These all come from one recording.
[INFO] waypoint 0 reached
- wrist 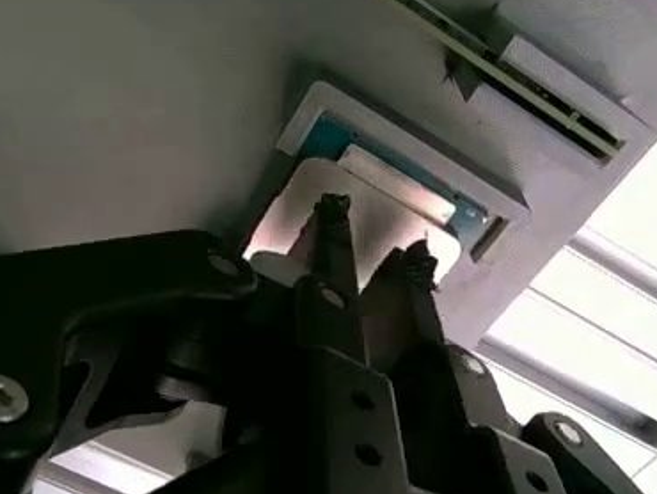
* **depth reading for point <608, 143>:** 14 centimeters.
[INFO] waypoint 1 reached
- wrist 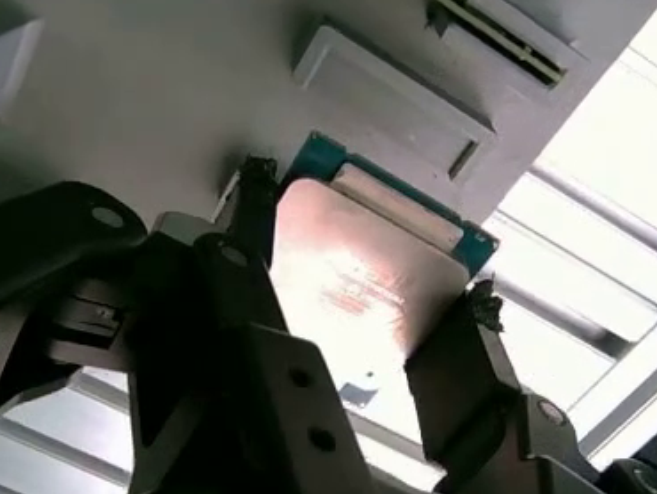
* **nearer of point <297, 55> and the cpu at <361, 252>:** The cpu at <361, 252>.
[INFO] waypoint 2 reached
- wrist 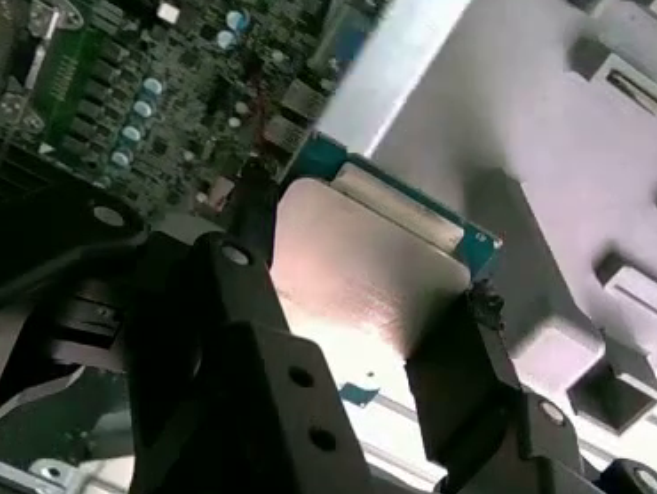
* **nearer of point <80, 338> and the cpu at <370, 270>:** Point <80, 338>.
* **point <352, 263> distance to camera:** 14 centimeters.
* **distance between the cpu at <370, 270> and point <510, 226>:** 19 centimeters.
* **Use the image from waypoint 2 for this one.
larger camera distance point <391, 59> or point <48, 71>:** Point <48, 71>.
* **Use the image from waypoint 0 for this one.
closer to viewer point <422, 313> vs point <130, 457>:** Point <422, 313>.
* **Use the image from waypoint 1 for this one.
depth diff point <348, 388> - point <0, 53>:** -3 centimeters.
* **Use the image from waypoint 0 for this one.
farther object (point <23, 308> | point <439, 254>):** Point <439, 254>.
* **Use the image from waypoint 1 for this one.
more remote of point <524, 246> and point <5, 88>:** Point <524, 246>.
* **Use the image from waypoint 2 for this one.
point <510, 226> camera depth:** 32 centimeters.
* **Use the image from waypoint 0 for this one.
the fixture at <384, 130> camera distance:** 16 centimeters.
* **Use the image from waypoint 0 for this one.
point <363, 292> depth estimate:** 16 centimeters.
